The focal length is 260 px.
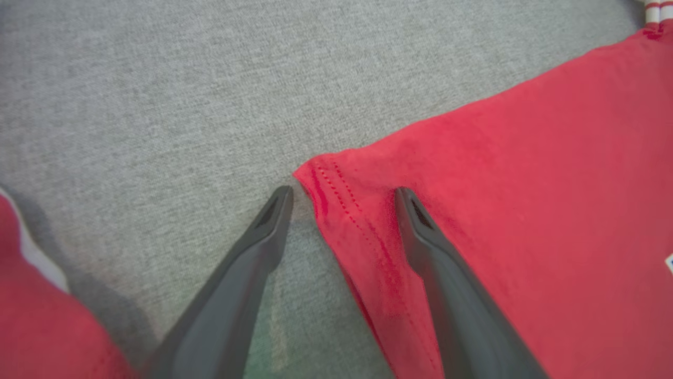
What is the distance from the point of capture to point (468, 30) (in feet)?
0.437

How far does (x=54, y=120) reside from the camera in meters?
0.089

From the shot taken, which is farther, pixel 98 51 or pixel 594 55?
pixel 594 55

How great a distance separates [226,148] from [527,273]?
0.127 m

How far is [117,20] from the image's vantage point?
10.5 centimetres

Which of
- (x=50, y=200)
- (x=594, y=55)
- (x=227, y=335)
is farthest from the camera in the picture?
(x=594, y=55)

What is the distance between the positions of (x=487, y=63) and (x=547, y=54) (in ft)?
0.142

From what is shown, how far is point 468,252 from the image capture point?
9.9cm

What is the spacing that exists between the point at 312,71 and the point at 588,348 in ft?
0.528

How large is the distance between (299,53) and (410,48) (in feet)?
0.177

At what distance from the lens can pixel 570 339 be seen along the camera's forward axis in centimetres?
9.6

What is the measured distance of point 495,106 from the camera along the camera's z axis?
120 millimetres

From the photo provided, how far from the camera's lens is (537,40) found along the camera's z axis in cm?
14.1

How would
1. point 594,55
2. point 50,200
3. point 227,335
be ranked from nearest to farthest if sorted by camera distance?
point 227,335
point 50,200
point 594,55

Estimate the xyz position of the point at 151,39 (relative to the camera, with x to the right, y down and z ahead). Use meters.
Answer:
(-0.078, -0.059, 0.104)

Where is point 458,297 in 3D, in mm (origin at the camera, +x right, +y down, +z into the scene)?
(30, 29, 63)

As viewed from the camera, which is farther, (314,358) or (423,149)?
(423,149)

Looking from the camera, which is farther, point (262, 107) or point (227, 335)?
point (262, 107)

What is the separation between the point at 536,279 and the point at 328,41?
13.4cm

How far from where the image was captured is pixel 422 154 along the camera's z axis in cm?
10.6

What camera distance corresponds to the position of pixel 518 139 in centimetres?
11.6

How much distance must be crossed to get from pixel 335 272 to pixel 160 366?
5.6cm

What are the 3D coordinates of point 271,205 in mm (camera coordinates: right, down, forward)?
(-22, 9, 88)
